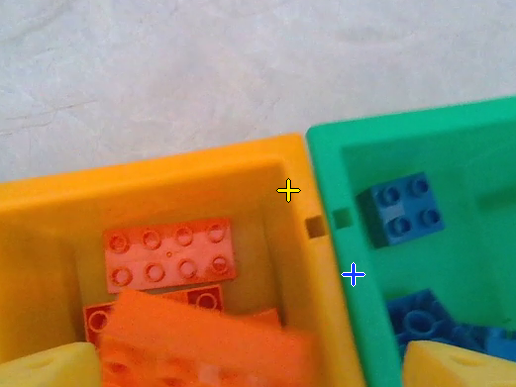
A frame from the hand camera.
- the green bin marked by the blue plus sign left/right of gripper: Right.
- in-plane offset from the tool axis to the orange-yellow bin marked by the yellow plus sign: Right 14 mm, then up 20 mm.
